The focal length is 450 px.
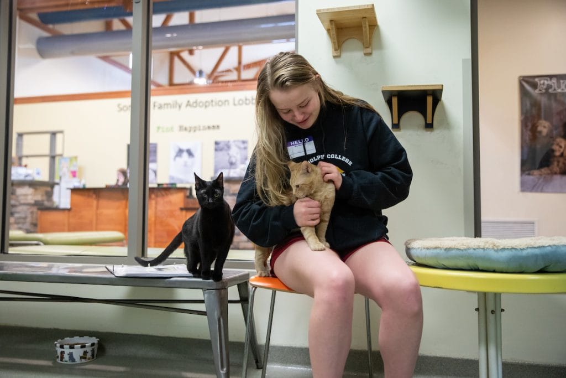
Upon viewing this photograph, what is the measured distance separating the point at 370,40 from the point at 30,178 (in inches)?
165

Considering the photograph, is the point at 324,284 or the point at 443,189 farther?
the point at 443,189

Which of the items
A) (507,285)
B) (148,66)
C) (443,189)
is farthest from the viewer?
(148,66)

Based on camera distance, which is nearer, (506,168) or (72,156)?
(506,168)

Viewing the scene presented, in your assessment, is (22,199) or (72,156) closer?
(22,199)

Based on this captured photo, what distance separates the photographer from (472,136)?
6.30ft

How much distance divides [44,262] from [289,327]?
4.55ft

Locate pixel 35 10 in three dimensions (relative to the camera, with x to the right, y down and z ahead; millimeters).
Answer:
(-2074, -1492, 3783)

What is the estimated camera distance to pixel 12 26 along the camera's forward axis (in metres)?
2.67

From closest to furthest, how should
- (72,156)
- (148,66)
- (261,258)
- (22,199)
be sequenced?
1. (261,258)
2. (148,66)
3. (22,199)
4. (72,156)

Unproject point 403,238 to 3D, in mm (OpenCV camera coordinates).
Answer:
(527, 217, 1970)

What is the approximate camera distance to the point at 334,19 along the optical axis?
189 centimetres

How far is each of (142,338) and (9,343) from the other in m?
0.75

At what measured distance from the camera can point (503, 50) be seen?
13.6ft

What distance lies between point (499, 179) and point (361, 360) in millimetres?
2876

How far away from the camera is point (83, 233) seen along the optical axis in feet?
11.9

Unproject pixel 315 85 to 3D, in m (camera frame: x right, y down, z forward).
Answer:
(0.10, -0.31, 1.36)

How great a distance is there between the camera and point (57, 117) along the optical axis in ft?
19.0

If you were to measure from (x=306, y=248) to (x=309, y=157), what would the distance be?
308 millimetres

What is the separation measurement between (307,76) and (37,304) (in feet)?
6.51

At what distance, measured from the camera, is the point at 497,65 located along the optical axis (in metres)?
4.18

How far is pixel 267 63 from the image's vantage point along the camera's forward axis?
4.42 ft

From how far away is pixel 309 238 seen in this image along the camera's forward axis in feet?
4.16
